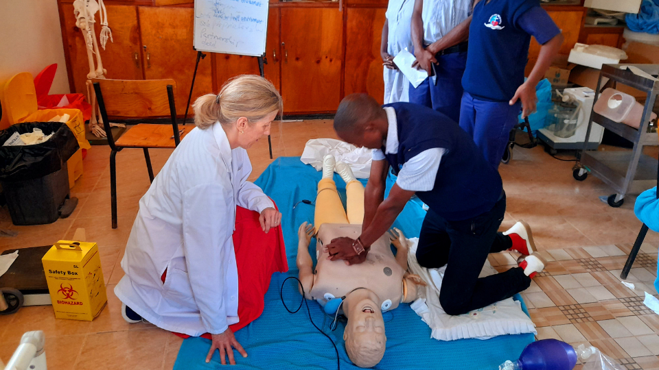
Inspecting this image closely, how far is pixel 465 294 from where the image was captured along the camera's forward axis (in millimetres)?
1884

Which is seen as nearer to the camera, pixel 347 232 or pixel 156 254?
pixel 156 254

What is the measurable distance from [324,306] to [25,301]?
1244mm

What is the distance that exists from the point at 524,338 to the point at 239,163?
1307 mm

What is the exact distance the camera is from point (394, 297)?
191cm

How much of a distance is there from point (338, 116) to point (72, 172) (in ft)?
7.06

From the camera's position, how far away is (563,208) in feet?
9.70

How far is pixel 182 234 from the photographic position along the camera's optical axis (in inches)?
66.9

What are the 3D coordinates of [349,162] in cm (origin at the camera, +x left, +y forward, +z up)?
(-14, 329, 15)

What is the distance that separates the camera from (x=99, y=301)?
6.43 feet

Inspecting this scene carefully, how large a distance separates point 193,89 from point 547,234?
122 inches

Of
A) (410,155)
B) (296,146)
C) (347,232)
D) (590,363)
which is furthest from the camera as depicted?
(296,146)

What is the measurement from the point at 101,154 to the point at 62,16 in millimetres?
1249

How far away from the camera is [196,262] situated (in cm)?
159

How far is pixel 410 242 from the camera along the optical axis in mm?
2410

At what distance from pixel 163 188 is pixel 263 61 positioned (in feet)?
6.54

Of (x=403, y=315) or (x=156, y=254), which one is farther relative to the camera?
(x=403, y=315)

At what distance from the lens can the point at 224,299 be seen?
1734 millimetres

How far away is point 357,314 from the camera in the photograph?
1.68 m

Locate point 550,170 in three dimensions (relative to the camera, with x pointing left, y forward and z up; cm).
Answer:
(-163, 351, 11)

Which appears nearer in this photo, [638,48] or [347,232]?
[347,232]

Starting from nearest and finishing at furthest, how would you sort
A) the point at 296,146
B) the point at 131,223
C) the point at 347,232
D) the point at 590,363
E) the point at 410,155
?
the point at 410,155 → the point at 590,363 → the point at 347,232 → the point at 131,223 → the point at 296,146

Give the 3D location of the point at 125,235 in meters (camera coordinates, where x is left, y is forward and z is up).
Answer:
(1.07, 2.51, -0.27)
